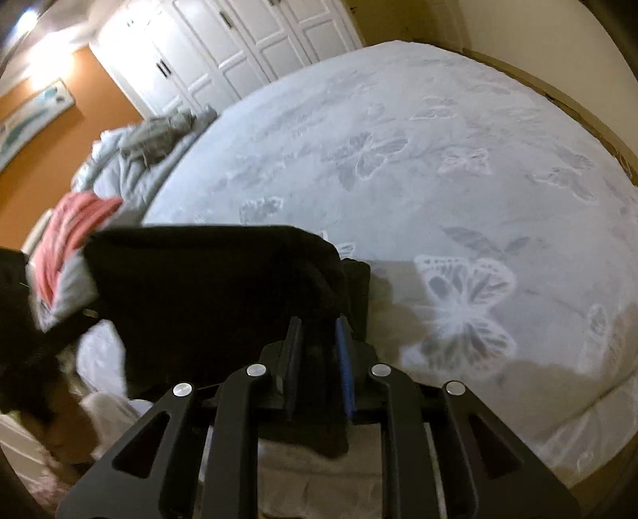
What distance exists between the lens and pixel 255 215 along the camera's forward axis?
352 mm

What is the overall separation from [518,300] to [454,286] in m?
0.056

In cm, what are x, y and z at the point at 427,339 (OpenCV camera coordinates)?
(8.0, 5.8, 16.1)

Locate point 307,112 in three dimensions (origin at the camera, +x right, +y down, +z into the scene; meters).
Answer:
(-0.028, -0.377, 0.549)

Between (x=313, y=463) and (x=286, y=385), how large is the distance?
12.8 cm

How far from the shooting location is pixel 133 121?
169.4cm

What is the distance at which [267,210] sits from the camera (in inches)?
13.72

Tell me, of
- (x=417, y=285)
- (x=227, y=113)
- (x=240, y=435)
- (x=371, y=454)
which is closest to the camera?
(x=240, y=435)

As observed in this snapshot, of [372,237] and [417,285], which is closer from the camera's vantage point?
[417,285]

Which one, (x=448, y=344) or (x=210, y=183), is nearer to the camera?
(x=448, y=344)

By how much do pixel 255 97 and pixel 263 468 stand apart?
1505mm

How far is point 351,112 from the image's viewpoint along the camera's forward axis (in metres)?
0.437

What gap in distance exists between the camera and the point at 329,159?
0.358 metres

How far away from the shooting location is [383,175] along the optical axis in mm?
281

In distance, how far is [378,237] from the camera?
0.233 m

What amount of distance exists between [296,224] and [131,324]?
0.720 ft

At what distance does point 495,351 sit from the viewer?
0.429 ft

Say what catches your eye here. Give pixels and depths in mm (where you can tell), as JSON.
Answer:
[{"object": "bed", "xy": [458, 159], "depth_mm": 243}, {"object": "red garment", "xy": [75, 224]}, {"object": "pants", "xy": [199, 287]}]
